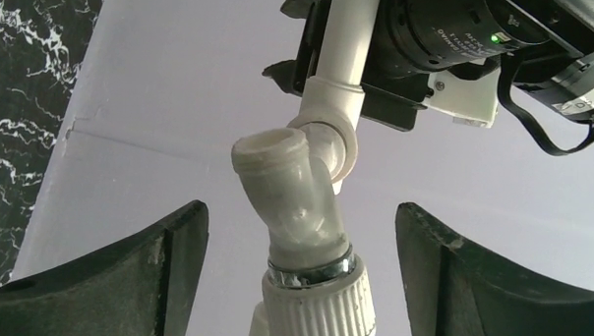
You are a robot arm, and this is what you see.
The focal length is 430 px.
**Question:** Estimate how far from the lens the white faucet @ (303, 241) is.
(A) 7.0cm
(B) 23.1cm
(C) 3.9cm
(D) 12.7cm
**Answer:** (D)

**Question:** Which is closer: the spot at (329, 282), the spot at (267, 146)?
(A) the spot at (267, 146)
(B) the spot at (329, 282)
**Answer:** (A)

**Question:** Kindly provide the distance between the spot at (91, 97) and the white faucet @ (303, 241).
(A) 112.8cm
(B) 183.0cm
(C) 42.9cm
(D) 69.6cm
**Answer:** (D)

